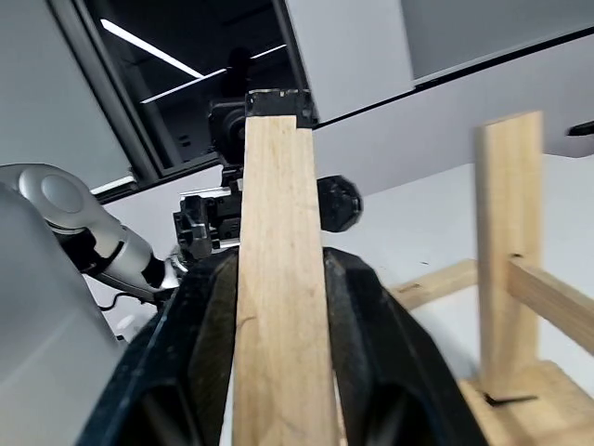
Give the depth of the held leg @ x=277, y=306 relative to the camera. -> 8.4 cm
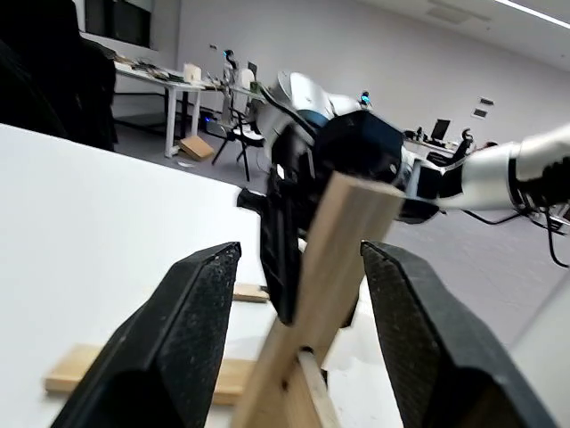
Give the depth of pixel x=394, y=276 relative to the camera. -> 7.1 cm
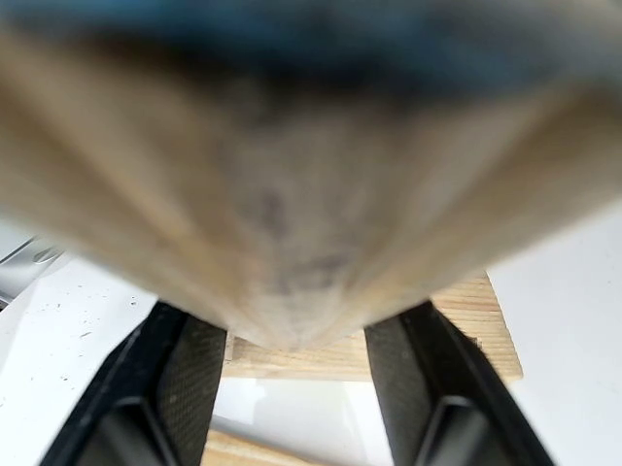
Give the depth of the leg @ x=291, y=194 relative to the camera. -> 3.8 cm
